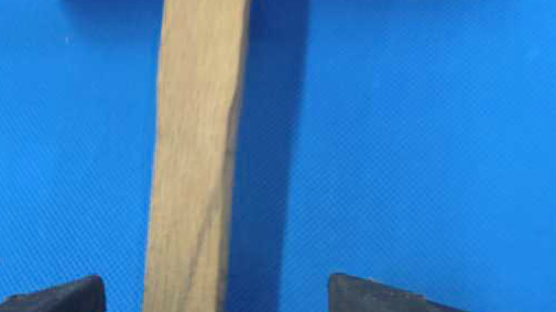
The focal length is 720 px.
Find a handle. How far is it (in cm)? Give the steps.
Location: (194, 229)
Edge pixels: (149, 226), (227, 231)
Span in the image = sqrt((227 - 149)^2 + (231 - 226)^2) = 78 px
Actual span ≈ 2.0 cm
Depth = focal length * actual span / span in the image = 720 * 2.0 / 78 = 18.5 cm
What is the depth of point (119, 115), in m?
0.215
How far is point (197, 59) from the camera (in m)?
0.196
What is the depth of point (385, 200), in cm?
19.3
